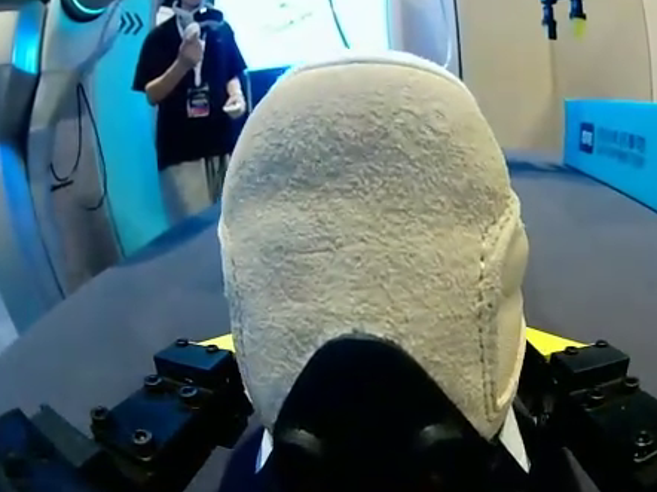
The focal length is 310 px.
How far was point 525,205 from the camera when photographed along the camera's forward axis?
1.022 ft

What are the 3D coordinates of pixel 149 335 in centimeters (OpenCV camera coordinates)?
(-12.4, 6.2, 18.2)

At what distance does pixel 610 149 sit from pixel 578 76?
1660mm

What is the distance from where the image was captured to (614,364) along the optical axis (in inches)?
2.01

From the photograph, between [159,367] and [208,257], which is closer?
[159,367]

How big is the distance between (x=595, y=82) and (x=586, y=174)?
5.408 feet

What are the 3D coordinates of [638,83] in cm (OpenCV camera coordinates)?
(195.6, -103.2, 104.7)

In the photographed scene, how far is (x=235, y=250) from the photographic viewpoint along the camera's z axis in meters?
0.066

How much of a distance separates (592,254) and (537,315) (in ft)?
0.351

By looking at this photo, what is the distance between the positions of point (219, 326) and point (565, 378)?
0.605ft

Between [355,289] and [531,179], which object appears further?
[531,179]

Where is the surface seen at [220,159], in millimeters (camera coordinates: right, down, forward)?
(-442, -329, 1171)

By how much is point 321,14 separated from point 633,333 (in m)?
1.928

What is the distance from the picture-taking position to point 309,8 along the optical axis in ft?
4.649

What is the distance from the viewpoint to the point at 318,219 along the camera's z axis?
0.187 feet

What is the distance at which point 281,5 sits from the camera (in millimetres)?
1391

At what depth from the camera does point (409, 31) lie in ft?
4.894

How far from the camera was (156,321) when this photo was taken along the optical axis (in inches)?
7.73

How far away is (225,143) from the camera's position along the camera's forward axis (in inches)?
46.24

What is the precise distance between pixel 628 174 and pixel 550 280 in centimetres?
31.1

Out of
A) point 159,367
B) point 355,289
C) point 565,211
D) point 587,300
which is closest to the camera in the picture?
point 355,289

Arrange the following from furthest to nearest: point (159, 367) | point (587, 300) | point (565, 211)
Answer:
1. point (565, 211)
2. point (587, 300)
3. point (159, 367)

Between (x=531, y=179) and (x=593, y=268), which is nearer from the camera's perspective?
(x=593, y=268)
